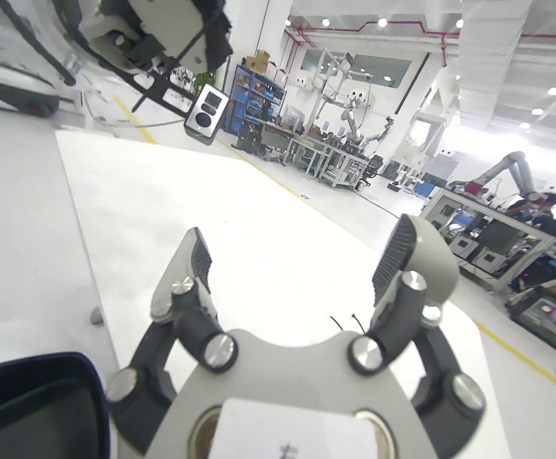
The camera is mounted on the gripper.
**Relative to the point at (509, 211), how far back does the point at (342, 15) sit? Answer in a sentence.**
Relative to the camera, the point at (342, 15) is deeper than the point at (509, 211) by 2.96 m.

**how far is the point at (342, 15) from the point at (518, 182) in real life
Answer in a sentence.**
The straight-line distance between the point at (518, 182) and the point at (342, 15) is 6.36 m.

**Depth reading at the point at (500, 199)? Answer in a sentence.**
The camera's distance to the point at (500, 199) comes out to 3.04 m.

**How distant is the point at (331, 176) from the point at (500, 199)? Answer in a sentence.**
A string stretched from the point at (500, 199) to the point at (331, 176) would measure 2.79 m.

